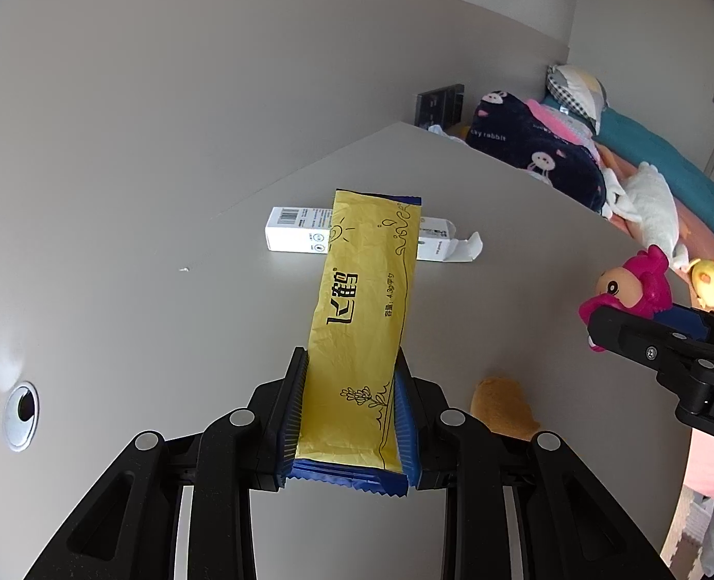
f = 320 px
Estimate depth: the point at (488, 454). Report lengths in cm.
Roughly 6.3 cm
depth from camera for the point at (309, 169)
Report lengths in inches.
Roughly 13.0 in
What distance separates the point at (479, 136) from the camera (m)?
Roughly 0.524 m
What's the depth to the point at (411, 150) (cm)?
Roughly 36.8 cm
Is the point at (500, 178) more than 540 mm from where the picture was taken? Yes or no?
No
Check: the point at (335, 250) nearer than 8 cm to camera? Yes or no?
No
